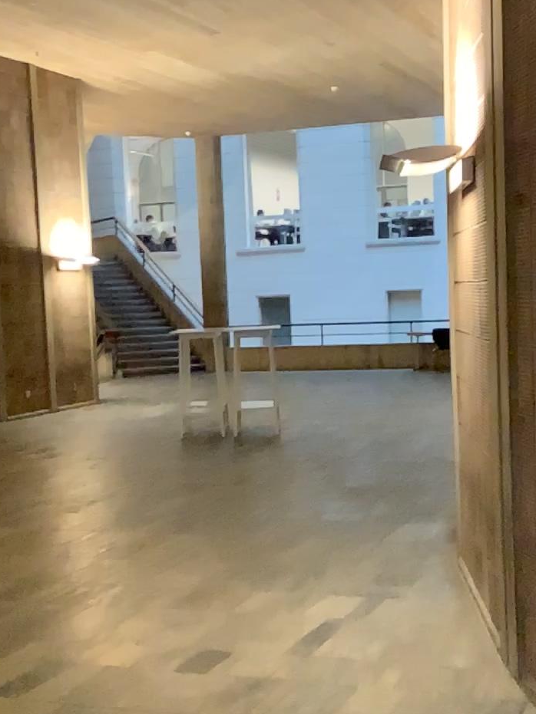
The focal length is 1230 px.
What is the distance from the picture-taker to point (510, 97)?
4.49 meters

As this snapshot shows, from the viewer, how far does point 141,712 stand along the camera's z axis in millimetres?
4478

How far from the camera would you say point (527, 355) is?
4478mm

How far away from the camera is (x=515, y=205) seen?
14.8ft
